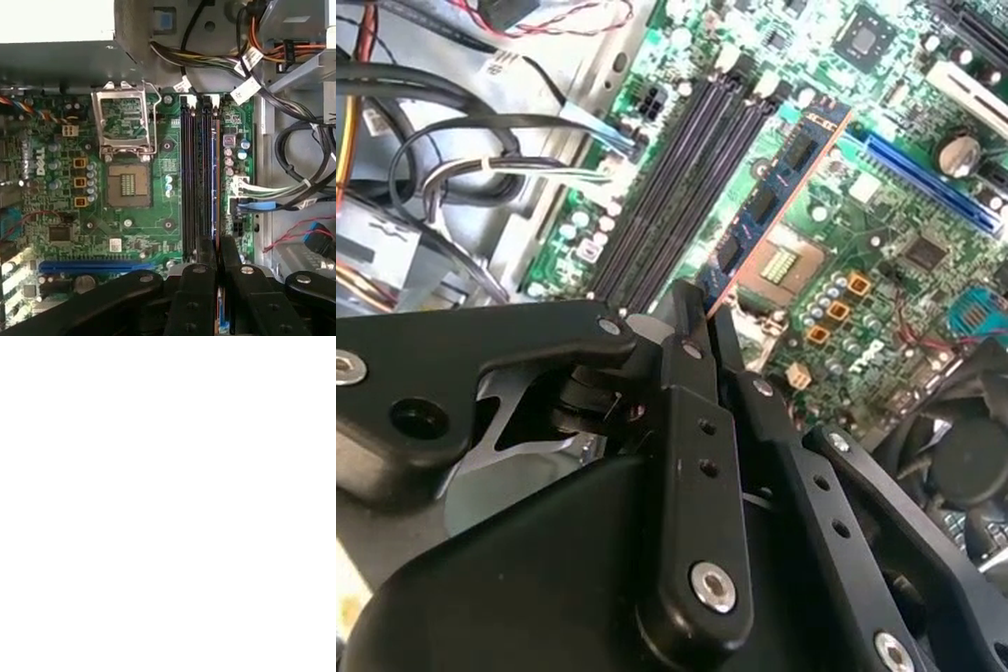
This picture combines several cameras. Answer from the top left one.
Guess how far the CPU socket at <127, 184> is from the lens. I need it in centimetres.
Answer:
Roughly 30.9 centimetres.
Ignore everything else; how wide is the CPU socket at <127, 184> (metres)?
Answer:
Around 0.040 metres, I'd say.
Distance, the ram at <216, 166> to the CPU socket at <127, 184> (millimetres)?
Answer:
Estimated: 85 millimetres.
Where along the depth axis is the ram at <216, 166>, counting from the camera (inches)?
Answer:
Estimated at 11.8 inches.
